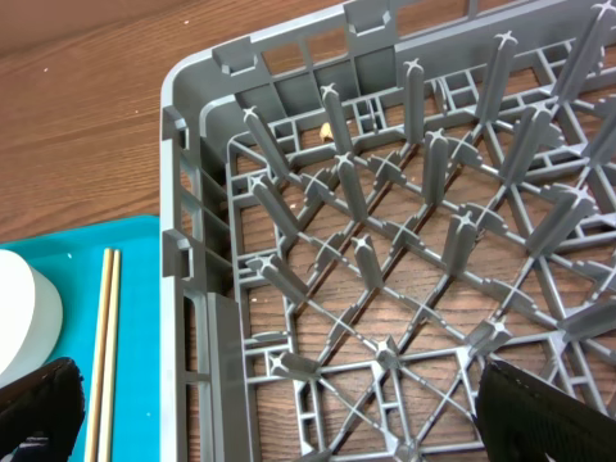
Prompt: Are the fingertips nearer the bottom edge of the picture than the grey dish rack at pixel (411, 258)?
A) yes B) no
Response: A

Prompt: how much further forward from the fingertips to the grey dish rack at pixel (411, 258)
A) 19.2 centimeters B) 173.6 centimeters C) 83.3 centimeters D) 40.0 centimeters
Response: A

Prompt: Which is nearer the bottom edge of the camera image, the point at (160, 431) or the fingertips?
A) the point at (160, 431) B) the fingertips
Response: A

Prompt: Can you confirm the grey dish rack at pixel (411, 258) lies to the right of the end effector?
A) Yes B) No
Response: A

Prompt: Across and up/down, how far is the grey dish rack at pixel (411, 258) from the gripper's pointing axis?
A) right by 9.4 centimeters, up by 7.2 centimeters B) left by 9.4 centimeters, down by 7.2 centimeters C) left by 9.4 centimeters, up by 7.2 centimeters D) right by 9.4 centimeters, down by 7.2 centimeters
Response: D

